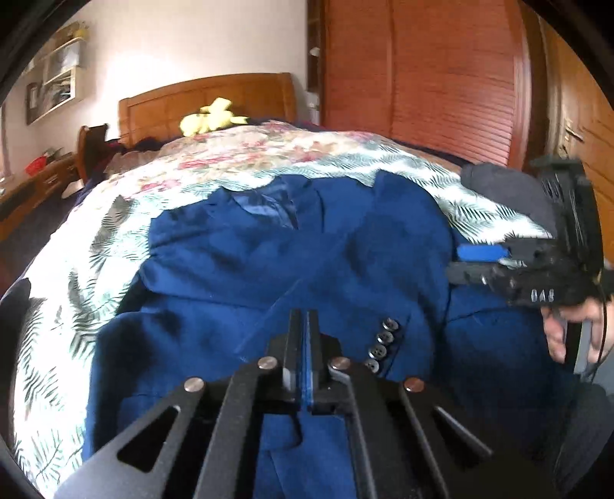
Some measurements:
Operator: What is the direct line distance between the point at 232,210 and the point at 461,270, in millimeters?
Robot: 370 mm.
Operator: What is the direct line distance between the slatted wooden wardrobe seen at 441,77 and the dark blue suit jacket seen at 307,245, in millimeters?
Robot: 984 mm.
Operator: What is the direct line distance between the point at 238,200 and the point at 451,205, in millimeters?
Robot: 448 mm.
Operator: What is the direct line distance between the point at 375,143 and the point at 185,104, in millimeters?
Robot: 1453 mm.
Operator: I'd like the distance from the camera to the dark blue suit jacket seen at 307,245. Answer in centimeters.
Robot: 30.0 cm.
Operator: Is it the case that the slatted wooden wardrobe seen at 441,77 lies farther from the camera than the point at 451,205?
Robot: Yes.
